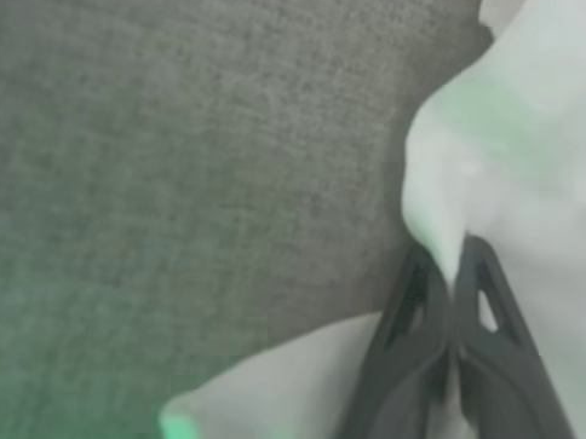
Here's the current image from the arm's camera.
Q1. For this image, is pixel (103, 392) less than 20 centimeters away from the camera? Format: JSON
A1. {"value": true}

